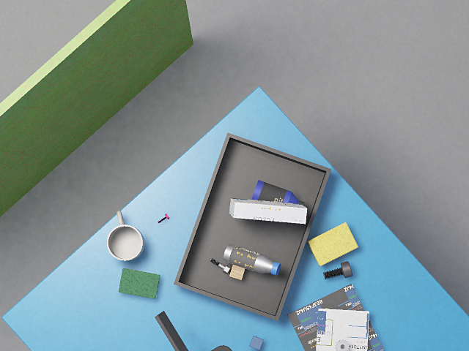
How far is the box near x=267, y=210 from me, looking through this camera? 3.63 meters
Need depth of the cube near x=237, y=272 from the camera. 3.75 meters
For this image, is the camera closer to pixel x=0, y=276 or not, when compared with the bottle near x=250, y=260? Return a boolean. False
